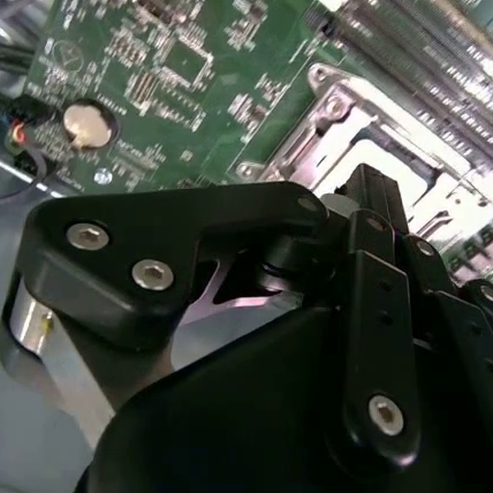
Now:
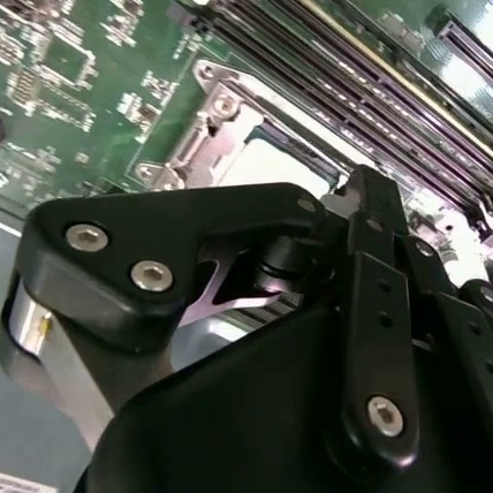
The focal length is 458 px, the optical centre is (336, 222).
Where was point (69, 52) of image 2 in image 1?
[190, 55]
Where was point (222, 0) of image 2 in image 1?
[350, 7]
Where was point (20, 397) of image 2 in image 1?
hidden
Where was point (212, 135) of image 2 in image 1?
[320, 135]
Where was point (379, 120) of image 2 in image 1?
[480, 124]
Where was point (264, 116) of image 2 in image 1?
[372, 119]
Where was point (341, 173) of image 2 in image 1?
[438, 174]
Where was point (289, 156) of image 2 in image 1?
[393, 156]
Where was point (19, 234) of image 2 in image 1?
hidden
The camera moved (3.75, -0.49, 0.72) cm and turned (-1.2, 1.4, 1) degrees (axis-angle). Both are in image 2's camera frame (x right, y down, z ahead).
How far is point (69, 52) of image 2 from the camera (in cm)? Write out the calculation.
Match in image 1: (190, 55)
Lens distortion: small
With the camera's turn undone = (190, 55) rotated by (1.2, -1.4, -1) degrees = (173, 45)
Disparity in x = 173 − 69 = 104 px
Pixels from centre = 173 − 336 = -163 px
Depth = (focal length × move right − pixels from centre × move ahead) / disparity = (458 × 3.75 − (-163) × 0.72) / 104 = (1717.5 − (-117.36)) / 104 = 1834.86 / 104 = 17.6 cm
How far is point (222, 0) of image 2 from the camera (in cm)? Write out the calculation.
Match in image 1: (350, 7)
Lens distortion: small
With the camera's turn undone = (350, 7) rotated by (1.2, -1.4, -1) degrees = (335, -5)
Disparity in x = 335 − 222 = 113 px
Pixels from centre = 335 − 336 = -1 px
Depth = (focal length × move right − pixels from centre × move ahead) / disparity = (458 × 3.75 − (-1) × 0.72) / 113 = (1717.5 − (-0.72)) / 113 = 1718.22 / 113 = 15.2 cm
